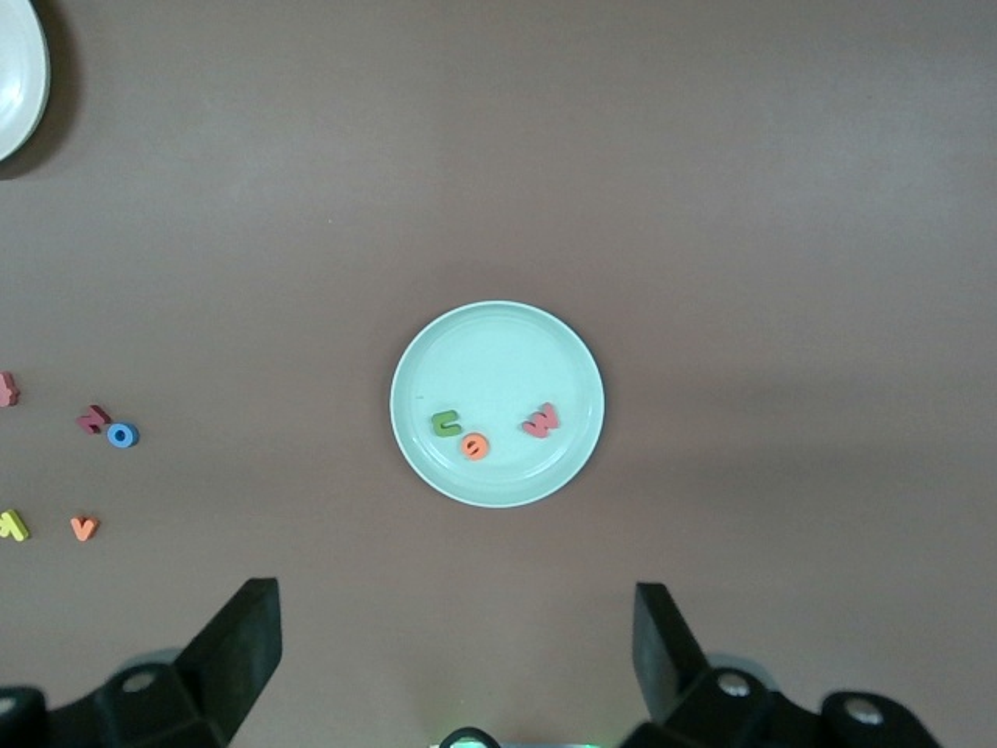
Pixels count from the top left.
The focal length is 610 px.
<question>Project the fingertip-to-blue plate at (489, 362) vector onto the approach axis: how long is it, in inches? Round it. Leave out the unit.</question>
<answer>16</answer>
<question>If I want the fingers aimed exactly at the blue plate, how do I shift them without going forward, in inches? Round it. Leave out the unit. Positive means left and up.</question>
<answer>[+0, +1]</answer>
